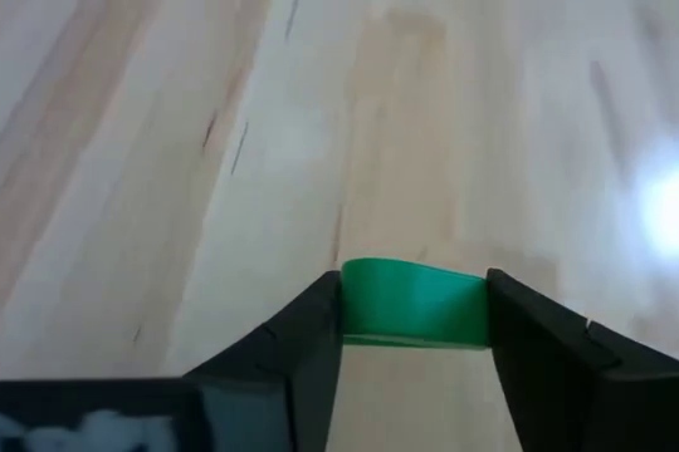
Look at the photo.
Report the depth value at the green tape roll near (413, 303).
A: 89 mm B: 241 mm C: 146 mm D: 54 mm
A

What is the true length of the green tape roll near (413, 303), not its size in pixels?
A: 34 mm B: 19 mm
A

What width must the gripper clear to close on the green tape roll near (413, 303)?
18 mm.

